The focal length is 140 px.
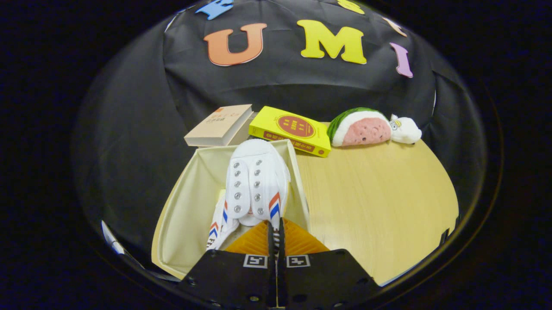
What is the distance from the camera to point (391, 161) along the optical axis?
37.6 centimetres

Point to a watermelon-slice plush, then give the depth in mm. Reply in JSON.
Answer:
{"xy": [360, 127], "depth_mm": 398}

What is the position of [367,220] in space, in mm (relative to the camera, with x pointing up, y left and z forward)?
(-161, -196, 236)

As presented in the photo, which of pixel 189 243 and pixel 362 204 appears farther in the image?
pixel 362 204

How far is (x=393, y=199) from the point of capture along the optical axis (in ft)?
0.86

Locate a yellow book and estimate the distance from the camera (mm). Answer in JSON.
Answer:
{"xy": [291, 129], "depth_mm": 427}

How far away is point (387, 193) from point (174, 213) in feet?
1.55

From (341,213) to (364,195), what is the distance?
0.288 ft

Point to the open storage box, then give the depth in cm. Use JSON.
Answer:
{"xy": [189, 206], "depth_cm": 18.9}

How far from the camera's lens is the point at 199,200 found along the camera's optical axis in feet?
0.73

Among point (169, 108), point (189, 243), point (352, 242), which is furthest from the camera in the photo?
point (169, 108)

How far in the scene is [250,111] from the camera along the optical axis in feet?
1.65

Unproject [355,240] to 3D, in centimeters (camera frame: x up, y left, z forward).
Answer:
(-19.5, -15.5, 20.3)

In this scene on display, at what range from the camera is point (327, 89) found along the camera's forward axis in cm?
55.3

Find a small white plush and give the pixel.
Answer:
(405, 130)

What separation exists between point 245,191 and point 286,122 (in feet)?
1.16

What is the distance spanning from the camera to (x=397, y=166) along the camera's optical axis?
13.90 inches

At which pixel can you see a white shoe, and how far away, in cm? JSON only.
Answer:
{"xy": [254, 181], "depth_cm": 15.9}

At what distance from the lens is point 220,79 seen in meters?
0.51

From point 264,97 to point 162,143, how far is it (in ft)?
1.94

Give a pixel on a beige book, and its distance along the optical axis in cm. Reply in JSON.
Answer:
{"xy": [217, 125], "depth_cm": 38.9}

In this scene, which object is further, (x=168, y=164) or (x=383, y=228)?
(x=168, y=164)

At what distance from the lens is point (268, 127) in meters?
0.41
